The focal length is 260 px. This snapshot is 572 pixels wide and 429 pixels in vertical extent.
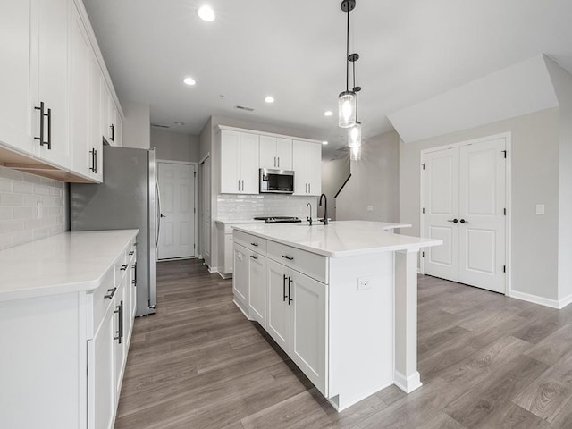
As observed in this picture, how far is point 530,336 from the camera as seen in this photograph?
2.34 metres

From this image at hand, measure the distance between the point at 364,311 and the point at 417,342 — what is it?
106 centimetres

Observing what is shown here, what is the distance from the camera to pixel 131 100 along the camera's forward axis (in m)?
3.97

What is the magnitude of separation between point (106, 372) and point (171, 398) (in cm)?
61

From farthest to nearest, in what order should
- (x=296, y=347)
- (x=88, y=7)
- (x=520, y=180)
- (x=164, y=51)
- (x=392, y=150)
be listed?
(x=392, y=150) > (x=520, y=180) > (x=164, y=51) > (x=88, y=7) > (x=296, y=347)

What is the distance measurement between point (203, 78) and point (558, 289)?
4.91 m

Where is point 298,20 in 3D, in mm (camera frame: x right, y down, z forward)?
(110, -1655, 2203)

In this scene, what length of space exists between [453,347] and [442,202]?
8.60 feet

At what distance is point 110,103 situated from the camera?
2926 millimetres

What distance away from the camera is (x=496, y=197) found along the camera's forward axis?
3.52 meters

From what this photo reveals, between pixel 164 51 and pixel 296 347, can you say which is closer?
pixel 296 347

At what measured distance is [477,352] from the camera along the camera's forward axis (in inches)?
81.4

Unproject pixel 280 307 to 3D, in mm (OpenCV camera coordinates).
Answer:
(-44, 703, 1947)

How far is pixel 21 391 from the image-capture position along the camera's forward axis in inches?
31.9

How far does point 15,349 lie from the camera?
80cm

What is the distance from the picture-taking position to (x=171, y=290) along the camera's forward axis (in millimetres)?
3555

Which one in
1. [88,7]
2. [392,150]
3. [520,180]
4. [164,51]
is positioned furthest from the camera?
[392,150]

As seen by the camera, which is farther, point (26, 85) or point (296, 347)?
point (296, 347)

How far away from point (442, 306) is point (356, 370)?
206 centimetres

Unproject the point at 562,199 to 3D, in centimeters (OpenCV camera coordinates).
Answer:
(321, -17, 300)

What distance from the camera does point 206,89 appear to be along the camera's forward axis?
357 centimetres

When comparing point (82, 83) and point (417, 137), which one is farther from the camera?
point (417, 137)

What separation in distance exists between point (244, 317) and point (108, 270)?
1.88 m
